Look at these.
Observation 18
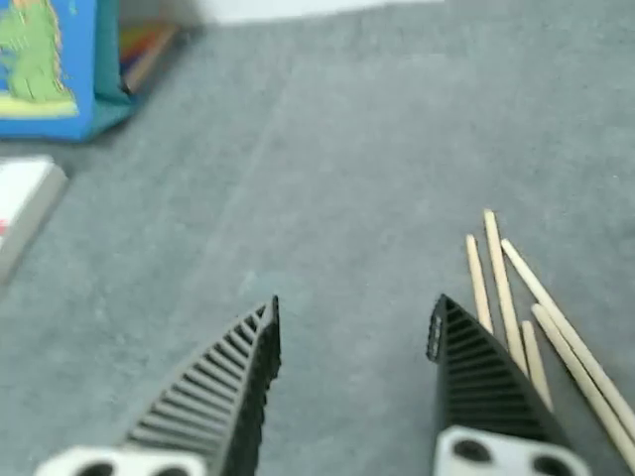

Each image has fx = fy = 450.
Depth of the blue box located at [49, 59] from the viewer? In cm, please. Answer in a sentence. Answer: The image puts the blue box located at [49, 59] at a depth of 36.5 centimetres.
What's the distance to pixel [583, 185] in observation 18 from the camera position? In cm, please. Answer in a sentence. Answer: Pixel [583, 185] in observation 18 sits 25.9 centimetres from the camera.
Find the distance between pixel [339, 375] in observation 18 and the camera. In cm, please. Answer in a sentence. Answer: From the lens, pixel [339, 375] in observation 18 is about 22.4 centimetres away.
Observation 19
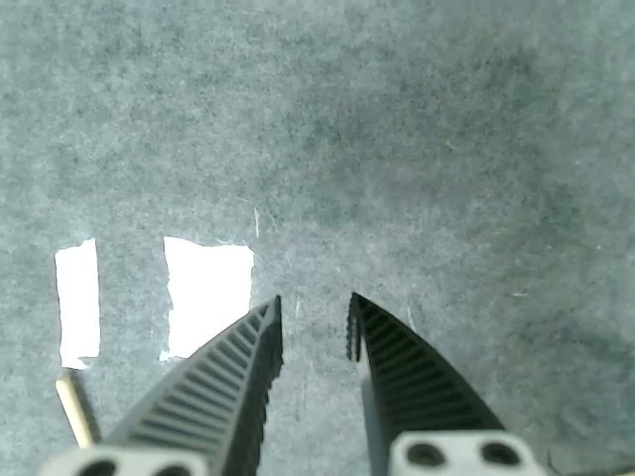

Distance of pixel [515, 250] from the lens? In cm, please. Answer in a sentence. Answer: Relative to the camera, pixel [515, 250] sits at a depth of 17.2 centimetres.
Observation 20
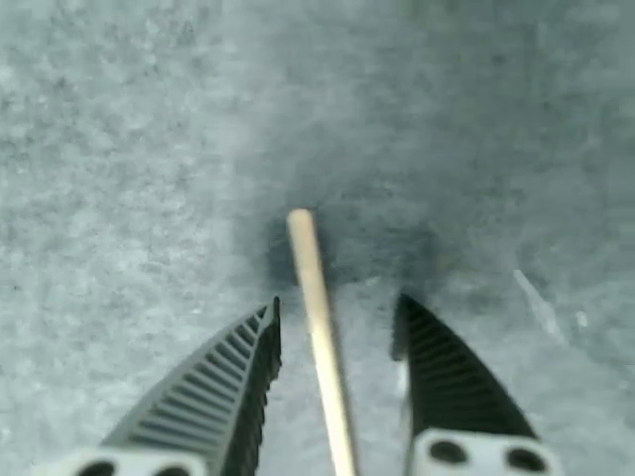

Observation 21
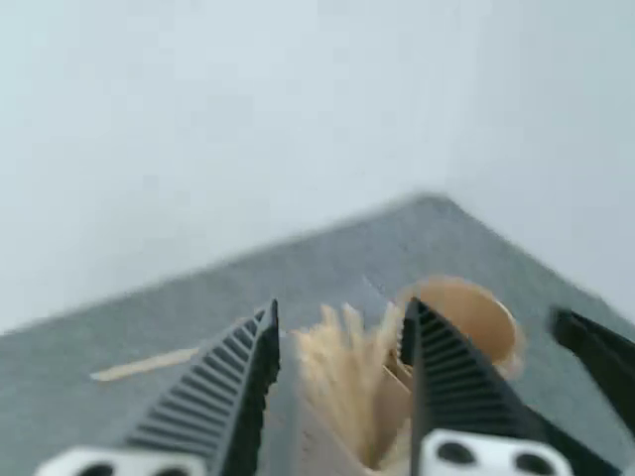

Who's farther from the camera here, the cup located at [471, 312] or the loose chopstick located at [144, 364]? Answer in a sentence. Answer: Comparing the loose chopstick located at [144, 364] and the cup located at [471, 312], the more distant object is the loose chopstick.
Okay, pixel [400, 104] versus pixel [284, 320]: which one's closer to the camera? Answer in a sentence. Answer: Out of pixel [400, 104] and pixel [284, 320], closest to the camera is pixel [284, 320].
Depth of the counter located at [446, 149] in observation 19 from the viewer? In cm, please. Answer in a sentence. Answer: Measured from the camera, the counter located at [446, 149] in observation 19 is 16.2 centimetres away.
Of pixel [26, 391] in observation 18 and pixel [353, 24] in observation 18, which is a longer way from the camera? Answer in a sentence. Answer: Between pixel [353, 24] in observation 18 and pixel [26, 391] in observation 18, the one that lies farther from the camera is pixel [353, 24] in observation 18.
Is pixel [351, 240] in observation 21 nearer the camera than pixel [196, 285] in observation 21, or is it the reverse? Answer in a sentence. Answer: Of pixel [351, 240] in observation 21 and pixel [196, 285] in observation 21, the one in front from the camera's view is pixel [196, 285] in observation 21.
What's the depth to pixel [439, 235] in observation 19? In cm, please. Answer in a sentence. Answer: The camera is separated from pixel [439, 235] in observation 19 by 17.1 centimetres.
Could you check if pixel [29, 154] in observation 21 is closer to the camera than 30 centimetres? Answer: No.
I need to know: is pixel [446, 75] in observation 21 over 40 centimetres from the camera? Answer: Yes.
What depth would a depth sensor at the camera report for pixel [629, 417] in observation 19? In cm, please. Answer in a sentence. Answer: The distance between the lens and pixel [629, 417] in observation 19 is 19.2 centimetres.
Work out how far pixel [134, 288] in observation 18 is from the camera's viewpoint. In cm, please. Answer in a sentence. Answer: From the lens, pixel [134, 288] in observation 18 is about 28.8 centimetres away.
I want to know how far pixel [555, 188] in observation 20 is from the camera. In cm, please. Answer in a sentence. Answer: Along the camera's viewing axis, pixel [555, 188] in observation 20 is 10.8 centimetres out.
